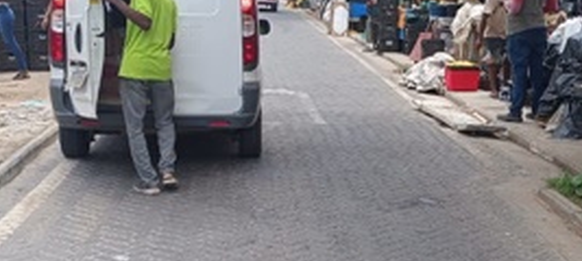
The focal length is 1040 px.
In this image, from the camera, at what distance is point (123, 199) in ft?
27.5

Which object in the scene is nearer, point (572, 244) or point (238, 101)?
point (572, 244)

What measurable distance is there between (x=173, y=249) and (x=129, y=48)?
2155 mm

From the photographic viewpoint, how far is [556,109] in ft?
38.8

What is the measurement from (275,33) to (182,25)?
22633 millimetres

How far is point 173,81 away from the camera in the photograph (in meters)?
8.86

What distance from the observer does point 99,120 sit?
912 cm

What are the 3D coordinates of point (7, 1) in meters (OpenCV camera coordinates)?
(-4.27, -1.97, 16.55)

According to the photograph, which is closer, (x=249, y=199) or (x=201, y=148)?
(x=249, y=199)

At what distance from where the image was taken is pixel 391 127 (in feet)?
40.8

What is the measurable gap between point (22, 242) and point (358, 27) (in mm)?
24215

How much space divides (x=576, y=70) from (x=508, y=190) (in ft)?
9.29

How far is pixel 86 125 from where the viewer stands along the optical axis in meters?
9.19

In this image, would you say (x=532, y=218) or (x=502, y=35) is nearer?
(x=532, y=218)

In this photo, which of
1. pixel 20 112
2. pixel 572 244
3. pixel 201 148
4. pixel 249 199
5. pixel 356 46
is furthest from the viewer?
pixel 356 46

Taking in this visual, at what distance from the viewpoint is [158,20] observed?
8360 mm

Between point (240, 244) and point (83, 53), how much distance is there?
8.73ft

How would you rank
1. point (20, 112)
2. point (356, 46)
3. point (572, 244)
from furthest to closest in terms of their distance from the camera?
1. point (356, 46)
2. point (20, 112)
3. point (572, 244)

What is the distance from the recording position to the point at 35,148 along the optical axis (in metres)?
10.5

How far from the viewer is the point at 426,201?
8328mm

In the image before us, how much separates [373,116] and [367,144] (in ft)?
7.61

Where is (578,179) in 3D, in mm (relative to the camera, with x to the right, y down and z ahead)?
(2364, 404, 8315)

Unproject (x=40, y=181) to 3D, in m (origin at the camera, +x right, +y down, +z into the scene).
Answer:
(-2.09, 0.44, 9.12)
